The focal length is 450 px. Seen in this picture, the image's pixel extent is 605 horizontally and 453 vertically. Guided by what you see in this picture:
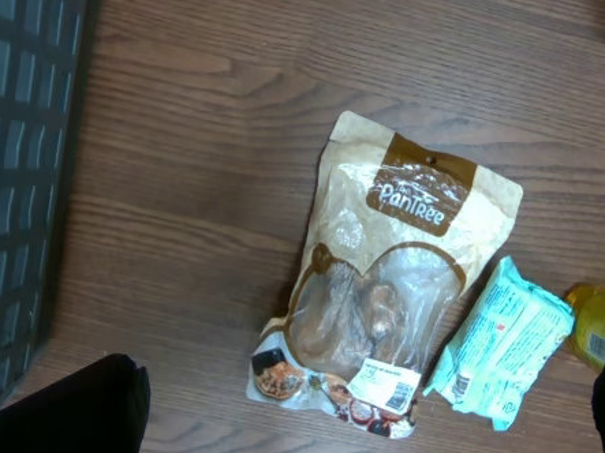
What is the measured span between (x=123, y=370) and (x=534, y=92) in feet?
1.141

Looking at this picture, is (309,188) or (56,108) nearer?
(56,108)

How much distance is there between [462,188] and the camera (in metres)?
0.319

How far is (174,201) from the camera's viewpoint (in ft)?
1.155

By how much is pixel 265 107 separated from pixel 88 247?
17.3 centimetres

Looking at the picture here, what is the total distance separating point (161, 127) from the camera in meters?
0.346

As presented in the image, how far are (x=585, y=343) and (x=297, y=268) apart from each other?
22.8 centimetres

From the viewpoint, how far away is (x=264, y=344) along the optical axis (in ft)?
1.070

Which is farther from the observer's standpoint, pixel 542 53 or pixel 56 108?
pixel 542 53

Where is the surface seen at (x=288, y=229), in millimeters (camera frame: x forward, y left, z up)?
(350, 9, -3)

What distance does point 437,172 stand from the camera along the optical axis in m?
0.319

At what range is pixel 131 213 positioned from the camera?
0.355m

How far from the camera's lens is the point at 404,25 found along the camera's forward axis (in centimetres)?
32.9

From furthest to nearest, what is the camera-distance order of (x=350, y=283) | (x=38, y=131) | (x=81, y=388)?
(x=350, y=283), (x=38, y=131), (x=81, y=388)

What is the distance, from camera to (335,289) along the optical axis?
31.7cm

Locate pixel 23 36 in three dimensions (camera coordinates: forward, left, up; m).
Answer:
(0.242, 0.141, 0.097)

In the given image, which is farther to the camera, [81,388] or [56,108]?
[56,108]

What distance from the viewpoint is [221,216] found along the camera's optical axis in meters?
0.351

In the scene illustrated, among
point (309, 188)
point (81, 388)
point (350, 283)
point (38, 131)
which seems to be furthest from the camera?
point (309, 188)

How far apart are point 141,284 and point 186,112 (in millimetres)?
137

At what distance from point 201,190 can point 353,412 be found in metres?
0.205

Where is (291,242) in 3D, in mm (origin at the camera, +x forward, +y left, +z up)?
(350, 7, -12)

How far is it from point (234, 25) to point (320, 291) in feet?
0.677
